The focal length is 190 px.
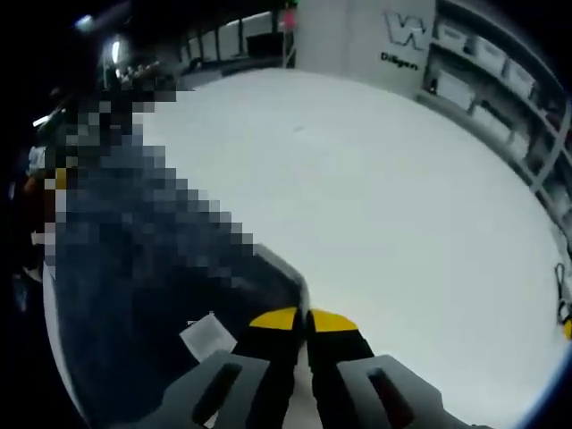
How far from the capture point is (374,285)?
0.422 ft

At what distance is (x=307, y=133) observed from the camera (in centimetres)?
25.6

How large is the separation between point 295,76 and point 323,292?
0.767 metres

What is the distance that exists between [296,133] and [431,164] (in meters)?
0.215

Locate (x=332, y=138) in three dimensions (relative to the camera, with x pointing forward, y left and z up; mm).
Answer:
(249, -48, 121)

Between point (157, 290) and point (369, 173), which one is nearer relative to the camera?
point (157, 290)

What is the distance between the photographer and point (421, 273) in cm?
13.3

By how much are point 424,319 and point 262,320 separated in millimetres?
122

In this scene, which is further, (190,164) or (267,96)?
(267,96)

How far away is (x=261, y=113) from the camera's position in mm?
305

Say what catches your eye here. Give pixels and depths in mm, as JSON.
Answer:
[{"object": "white label", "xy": [208, 334], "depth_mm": 98}]

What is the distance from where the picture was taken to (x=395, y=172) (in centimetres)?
21.0

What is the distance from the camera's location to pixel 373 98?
0.420 metres

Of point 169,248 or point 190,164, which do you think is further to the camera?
point 190,164

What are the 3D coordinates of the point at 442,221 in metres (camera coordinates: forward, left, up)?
(0.167, -0.161, 0.003)

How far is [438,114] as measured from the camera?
0.460 meters

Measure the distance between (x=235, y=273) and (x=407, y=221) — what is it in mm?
161

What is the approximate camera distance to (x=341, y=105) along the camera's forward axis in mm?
347
